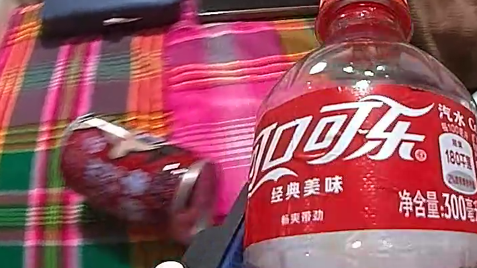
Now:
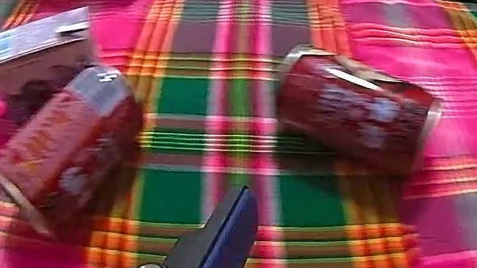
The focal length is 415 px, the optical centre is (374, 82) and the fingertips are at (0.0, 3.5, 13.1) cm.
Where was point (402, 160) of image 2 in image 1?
[163, 231]
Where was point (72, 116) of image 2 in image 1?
out of view
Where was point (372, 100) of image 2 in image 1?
[127, 173]
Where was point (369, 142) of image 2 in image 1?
[130, 215]
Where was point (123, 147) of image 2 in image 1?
out of view
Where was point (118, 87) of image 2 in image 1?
out of view
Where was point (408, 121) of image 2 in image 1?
[157, 194]
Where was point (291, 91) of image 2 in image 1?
[68, 168]
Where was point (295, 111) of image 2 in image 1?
[77, 186]
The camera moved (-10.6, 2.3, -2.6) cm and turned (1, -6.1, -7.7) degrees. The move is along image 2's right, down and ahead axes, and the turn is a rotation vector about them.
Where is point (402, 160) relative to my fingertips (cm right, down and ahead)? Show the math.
Same point in image 1: (163, 231)
Lens distortion: too large to triangulate
Depth by eye ≈ 21.0 cm
Right of the camera = (x − centre x) × depth ÷ focal length = (402 − 374) × 21.0 ÷ 415 = 1.4 cm
Down from the camera = (y − centre y) × depth ÷ focal length = (160 − 82) × 21.0 ÷ 415 = 3.9 cm
Offset = (right, down, depth) − fingertips = (1.4, 3.9, 21.0) − (0.0, 3.5, 13.1) = (1.4, 0.4, 7.9) cm
Between the fingers? no
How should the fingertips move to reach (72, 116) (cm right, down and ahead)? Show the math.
Same point in image 1: out of view, so can't triangulate
Depth by eye ≈ 15.8 cm
Right of the camera ≈ -14.4 cm
Down from the camera ≈ 1.6 cm
Offset = (right, down, depth) − fingertips = (-14.4, 1.6, 15.8) − (0.0, 3.5, 13.1) = (-14.4, -1.9, 2.7) cm
Between the fingers? no
